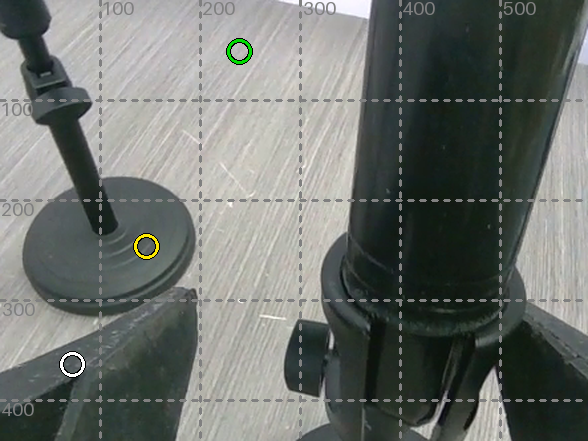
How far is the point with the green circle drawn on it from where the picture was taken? That's 57.2cm.
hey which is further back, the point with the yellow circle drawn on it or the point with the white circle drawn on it the point with the yellow circle drawn on it
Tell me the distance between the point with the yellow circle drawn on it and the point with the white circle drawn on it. Around 30.4cm.
